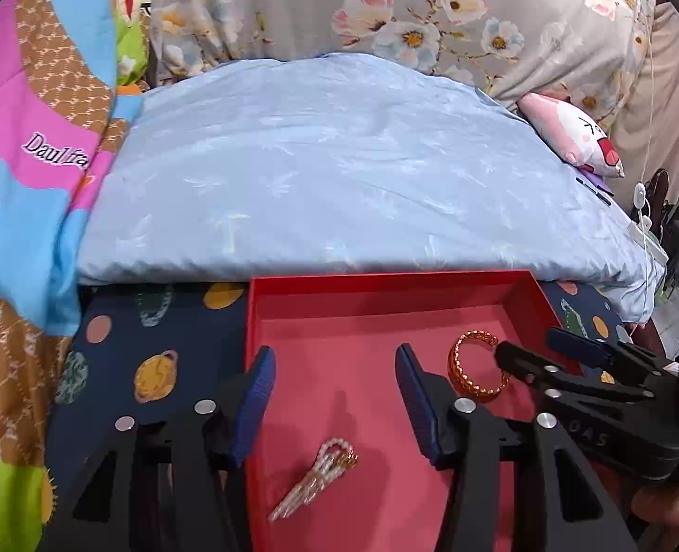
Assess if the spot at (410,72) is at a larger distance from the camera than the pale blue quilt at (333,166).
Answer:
yes
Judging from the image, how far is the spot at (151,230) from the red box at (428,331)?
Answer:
Close to 25.4 centimetres.
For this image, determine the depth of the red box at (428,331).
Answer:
The depth is 22.9 centimetres.
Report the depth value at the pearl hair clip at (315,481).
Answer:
That's 13.5 centimetres.
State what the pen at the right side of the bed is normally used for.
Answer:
It is normally used for writing.
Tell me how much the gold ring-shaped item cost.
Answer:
Can't tell from the photo.
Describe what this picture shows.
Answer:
Black gripper jaws reach over a shallow red box holding a gold beaded ring-shaped item and a small pearly item, on a bed with a pale blue cover and colourful fabrics.
